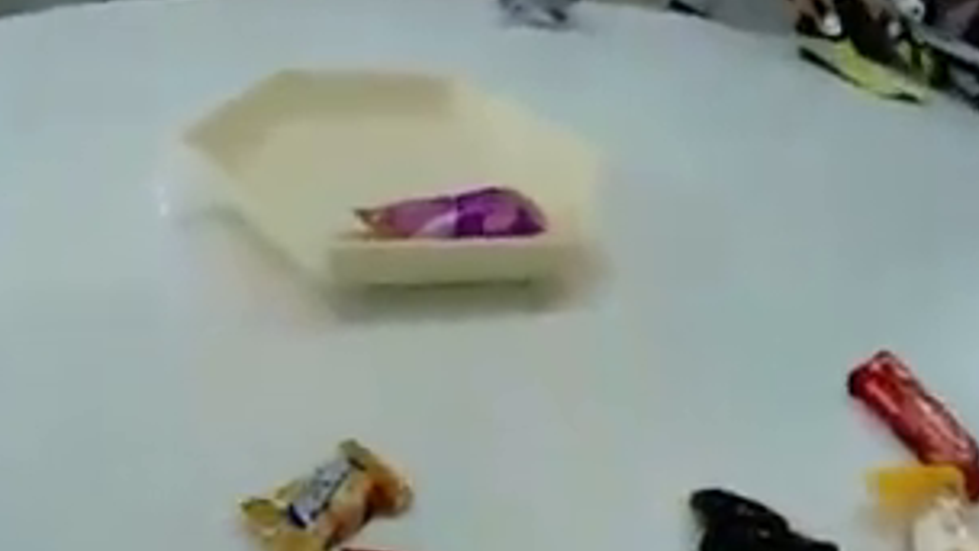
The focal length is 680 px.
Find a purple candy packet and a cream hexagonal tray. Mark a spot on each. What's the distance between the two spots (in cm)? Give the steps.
Purple candy packet: pixel (468, 214), depth ≈ 29.0 cm
Cream hexagonal tray: pixel (313, 146), depth ≈ 36.0 cm
Difference across the image ≈ 9.2 cm
Depth difference = 36.0 − 29.0 = 7.0 cm
Total distance = √(difference across the image² + depth difference²) = √(9.2² + 7.0²) = 11.6 cm
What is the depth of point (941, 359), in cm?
29.1
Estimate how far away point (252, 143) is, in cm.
34.3
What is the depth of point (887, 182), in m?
0.524
